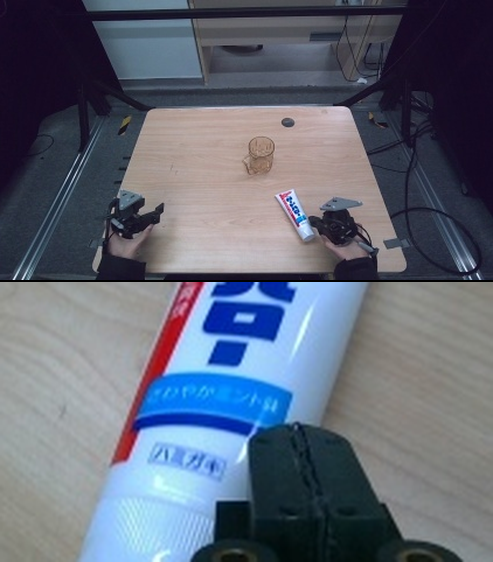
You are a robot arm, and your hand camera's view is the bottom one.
the soft toothpaste tube near (245,369) z distance from camera ... 5.2 inches.
farther object (point (105,311) | point (483,545)) ... Point (105,311).
camera depth of point (407,417) ... 5.8 inches.
nearest pick (point (123,560), point (19,474)) ... Point (123,560).
lens-to-point (97,377) distance ... 6.4 inches.
point (135,339) camera distance ... 6.6 inches.
point-to-point distance point (97,377)–the soft toothpaste tube near (245,369) ... 2.1 inches.
